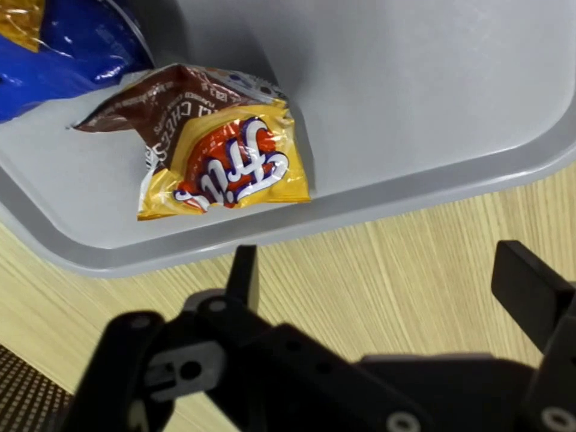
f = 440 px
Note to self: check how much farther the spot at pixel (434, 251) is from the camera than the spot at pixel (466, 45).

0.104m

Determine the distance from the shiny blue chip bag at (26, 66) to the spot at pixel (258, 155).

0.131m

Depth to the shiny blue chip bag at (26, 66), please.

0.227m

Estimate the distance between the camera and the spot at pixel (21, 218).

0.329m

Need depth of the spot at pixel (430, 209) from the camera.

0.321m

